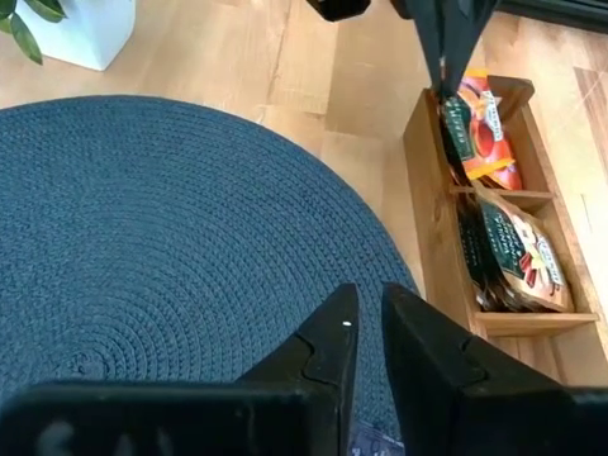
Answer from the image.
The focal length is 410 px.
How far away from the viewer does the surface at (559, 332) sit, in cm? 22.5 centimeters
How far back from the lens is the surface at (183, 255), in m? 0.250 meters
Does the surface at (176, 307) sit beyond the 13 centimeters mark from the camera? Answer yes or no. yes
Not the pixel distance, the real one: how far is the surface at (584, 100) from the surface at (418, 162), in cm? 21.5 centimeters
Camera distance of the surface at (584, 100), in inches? 14.4 inches
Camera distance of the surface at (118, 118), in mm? 294 millimeters
